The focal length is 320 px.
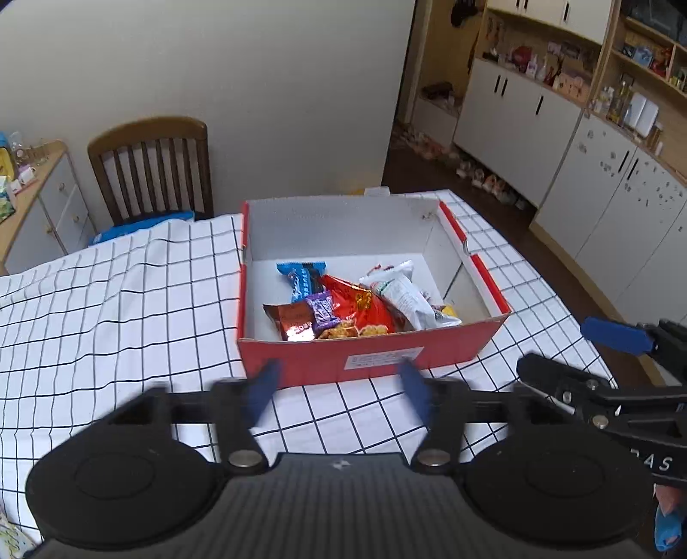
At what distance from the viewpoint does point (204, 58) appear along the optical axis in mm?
754

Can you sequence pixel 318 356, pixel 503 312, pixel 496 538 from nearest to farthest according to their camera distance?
pixel 496 538
pixel 318 356
pixel 503 312

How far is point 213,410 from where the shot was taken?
7.9cm

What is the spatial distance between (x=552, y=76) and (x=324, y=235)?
93.30 inches

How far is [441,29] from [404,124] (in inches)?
41.94

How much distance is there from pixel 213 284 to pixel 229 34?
0.854 meters

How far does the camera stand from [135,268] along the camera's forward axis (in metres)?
0.413

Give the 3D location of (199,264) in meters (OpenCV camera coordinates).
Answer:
(-0.210, -0.033, 0.449)

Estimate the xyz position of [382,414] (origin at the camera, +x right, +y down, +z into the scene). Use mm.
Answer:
(47, 140, 333)

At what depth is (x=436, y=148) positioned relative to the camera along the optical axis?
2482mm

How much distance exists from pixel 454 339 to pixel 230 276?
30.9 cm

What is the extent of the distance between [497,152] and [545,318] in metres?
2.047

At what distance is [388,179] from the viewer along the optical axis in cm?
217.7

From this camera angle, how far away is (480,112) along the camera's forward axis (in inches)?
78.85

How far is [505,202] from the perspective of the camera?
2.152m

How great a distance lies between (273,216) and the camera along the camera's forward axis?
1.347ft

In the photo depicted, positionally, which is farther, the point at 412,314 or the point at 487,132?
the point at 487,132

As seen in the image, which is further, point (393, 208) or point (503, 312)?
point (393, 208)

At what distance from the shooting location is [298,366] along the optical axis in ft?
0.986

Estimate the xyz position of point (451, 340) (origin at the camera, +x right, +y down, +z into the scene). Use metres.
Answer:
(0.115, 0.056, 0.315)

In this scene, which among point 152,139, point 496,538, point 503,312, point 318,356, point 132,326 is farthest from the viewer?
point 152,139

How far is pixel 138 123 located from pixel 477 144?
89.77 inches

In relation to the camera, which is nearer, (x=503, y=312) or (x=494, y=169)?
(x=503, y=312)
